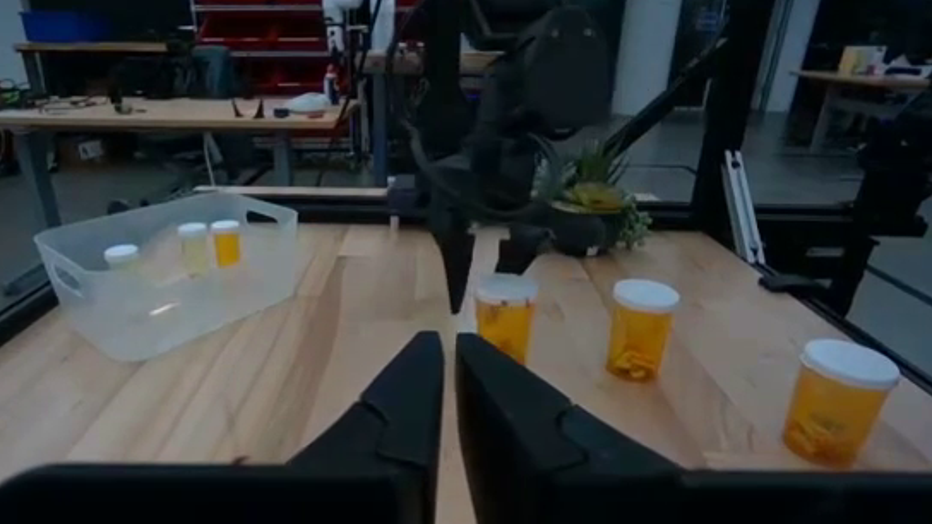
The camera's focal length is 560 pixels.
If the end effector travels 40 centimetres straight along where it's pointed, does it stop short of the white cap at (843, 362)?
no
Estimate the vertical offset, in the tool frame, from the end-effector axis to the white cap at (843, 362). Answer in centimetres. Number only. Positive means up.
-11.0
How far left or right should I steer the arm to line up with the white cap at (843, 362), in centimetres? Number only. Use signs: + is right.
25.0
